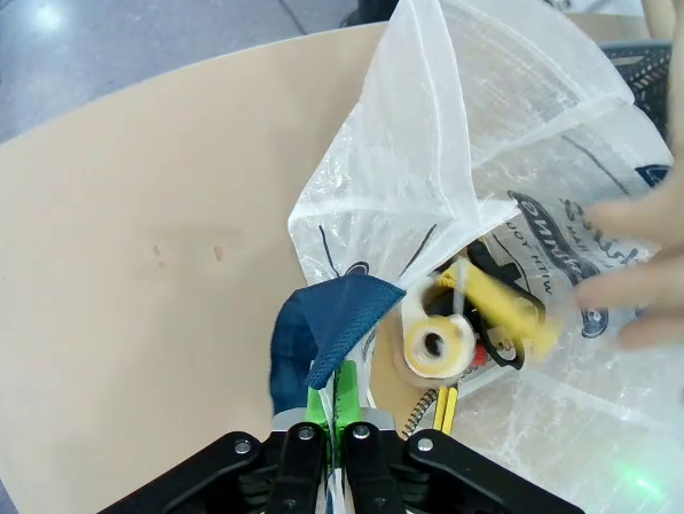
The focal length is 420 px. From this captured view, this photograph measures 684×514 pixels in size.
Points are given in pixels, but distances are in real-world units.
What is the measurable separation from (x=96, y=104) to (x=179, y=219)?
157mm

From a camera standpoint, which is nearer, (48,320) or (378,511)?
(378,511)

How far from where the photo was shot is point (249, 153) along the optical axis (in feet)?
1.234

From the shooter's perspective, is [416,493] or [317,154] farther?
[317,154]

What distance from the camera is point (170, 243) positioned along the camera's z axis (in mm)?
365

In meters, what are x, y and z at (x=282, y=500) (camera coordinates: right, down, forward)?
(-0.012, 0.049, 0.074)

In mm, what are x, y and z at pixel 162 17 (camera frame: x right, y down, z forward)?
(-644, -860, 1229)

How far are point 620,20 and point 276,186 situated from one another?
1.798 feet

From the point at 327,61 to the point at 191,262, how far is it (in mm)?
236

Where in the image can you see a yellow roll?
(442,347)

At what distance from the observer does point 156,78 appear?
0.365m

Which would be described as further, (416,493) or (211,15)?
(211,15)

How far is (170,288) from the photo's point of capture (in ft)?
1.197

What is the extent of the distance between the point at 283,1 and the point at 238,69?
1.166 m

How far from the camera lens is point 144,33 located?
122.2 centimetres

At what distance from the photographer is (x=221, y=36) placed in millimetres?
1256

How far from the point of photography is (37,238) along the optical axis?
34.5 centimetres

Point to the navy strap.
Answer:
(327, 328)

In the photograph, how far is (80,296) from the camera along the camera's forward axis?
0.352 m
